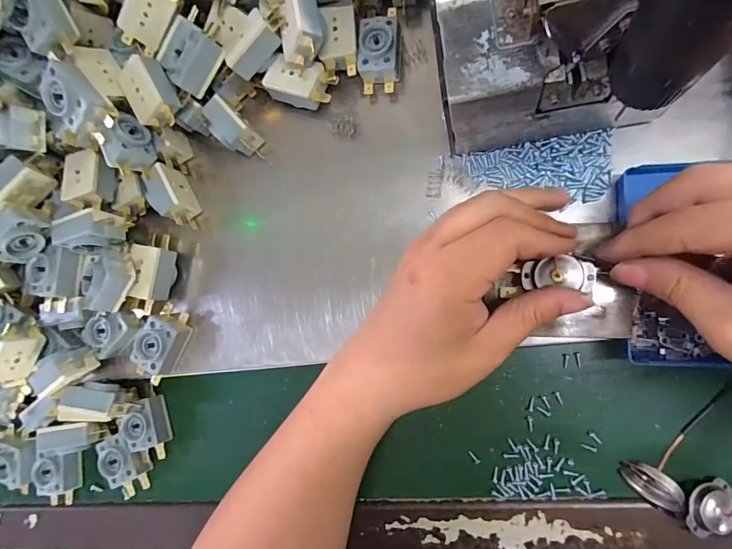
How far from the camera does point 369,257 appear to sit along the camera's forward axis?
278 mm

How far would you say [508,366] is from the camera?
0.902ft

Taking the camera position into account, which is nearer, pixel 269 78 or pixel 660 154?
pixel 660 154

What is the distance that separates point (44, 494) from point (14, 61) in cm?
32.7

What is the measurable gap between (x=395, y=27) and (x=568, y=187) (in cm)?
15.5

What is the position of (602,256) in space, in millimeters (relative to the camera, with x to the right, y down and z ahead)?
(118, -9, 197)

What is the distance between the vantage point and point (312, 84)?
0.28 meters

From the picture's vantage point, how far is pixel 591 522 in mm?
252

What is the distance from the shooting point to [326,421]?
229mm

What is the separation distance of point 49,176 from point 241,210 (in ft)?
0.43

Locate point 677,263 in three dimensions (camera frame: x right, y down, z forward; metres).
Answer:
(0.145, -0.005, 0.181)

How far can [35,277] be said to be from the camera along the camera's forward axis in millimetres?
309

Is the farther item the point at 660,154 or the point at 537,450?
the point at 537,450

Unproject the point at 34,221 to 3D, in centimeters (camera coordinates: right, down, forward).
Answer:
(-22.2, -3.6, 29.3)

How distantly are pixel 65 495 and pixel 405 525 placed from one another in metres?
0.28

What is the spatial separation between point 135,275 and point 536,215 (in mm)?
266

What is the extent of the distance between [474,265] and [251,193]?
199 millimetres

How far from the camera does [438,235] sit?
0.639ft

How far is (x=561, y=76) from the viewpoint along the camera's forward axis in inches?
7.24

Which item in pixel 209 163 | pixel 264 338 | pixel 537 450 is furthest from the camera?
pixel 209 163

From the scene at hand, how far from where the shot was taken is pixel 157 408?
33.6 centimetres

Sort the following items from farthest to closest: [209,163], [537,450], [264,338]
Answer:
[209,163] → [264,338] → [537,450]

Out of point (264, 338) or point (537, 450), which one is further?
point (264, 338)
